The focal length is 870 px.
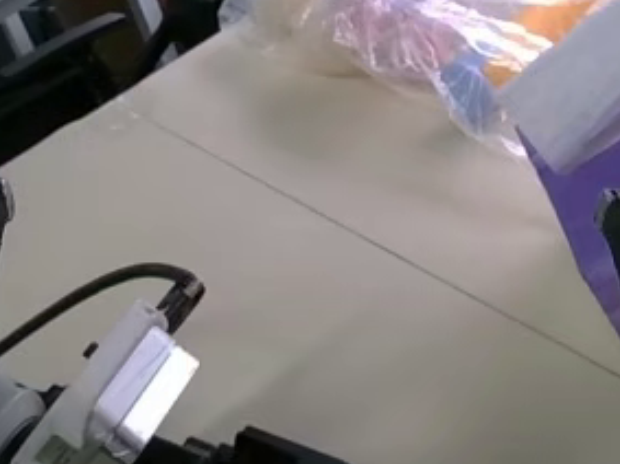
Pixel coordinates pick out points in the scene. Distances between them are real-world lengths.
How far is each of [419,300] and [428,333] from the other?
24mm

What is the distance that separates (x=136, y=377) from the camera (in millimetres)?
265

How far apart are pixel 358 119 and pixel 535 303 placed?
0.715 ft

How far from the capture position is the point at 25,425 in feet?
0.975

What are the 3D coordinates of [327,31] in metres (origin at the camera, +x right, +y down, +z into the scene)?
(0.012, -0.140, 0.599)

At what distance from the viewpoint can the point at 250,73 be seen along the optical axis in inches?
27.51

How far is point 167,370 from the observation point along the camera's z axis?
0.274 meters

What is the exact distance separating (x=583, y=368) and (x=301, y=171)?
0.247m

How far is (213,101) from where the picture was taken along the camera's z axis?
26.92 inches

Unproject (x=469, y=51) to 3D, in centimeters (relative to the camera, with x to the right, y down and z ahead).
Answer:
(8.1, -9.3, 44.9)

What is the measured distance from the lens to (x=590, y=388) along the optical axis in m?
0.333

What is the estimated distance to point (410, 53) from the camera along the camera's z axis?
0.501 m

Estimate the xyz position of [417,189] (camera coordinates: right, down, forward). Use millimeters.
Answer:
(58, -24, 487)

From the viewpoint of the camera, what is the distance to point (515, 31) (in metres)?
0.453

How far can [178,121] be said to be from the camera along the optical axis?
2.225ft

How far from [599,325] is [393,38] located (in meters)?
0.228
